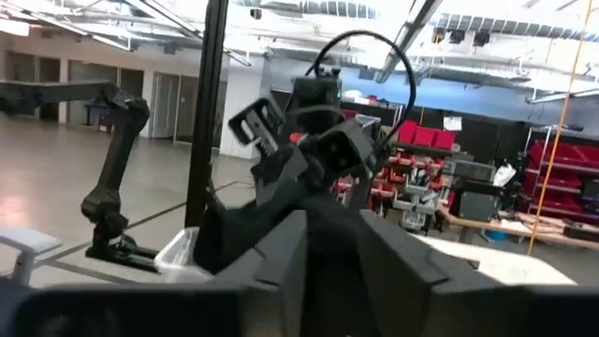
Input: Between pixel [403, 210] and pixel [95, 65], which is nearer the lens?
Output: pixel [403, 210]
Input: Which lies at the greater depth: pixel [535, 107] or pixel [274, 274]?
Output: pixel [535, 107]
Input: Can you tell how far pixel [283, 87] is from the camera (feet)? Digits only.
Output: 17.2
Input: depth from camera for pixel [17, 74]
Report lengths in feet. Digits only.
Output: 15.3
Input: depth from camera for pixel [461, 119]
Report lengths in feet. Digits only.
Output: 14.6
